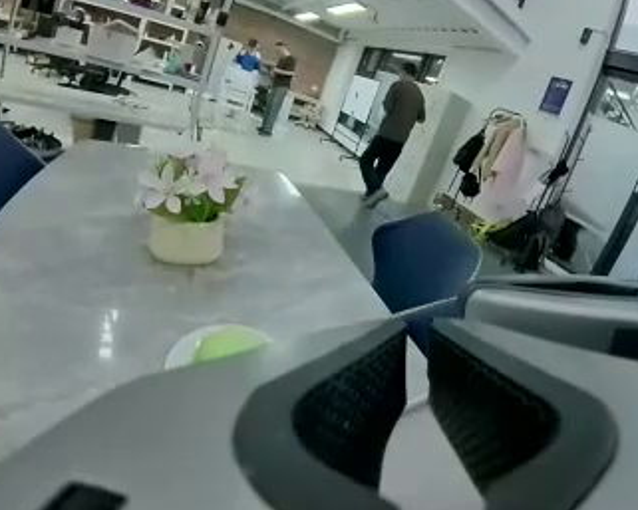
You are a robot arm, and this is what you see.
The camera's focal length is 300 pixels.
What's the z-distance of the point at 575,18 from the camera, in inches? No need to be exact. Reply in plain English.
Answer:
The estimated depth of the point at 575,18 from the camera is 75 in.
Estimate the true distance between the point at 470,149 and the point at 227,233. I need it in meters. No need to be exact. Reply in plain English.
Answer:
The point at 470,149 and the point at 227,233 are 3.19 m apart.
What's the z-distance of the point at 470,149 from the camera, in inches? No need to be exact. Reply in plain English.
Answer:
The point at 470,149 appears at a camera distance of 117 in.
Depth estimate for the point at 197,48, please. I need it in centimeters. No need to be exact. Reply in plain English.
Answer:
The point at 197,48 has a depth from the camera of 223 cm.
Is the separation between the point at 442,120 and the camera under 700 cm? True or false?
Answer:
true
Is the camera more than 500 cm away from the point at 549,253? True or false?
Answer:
false
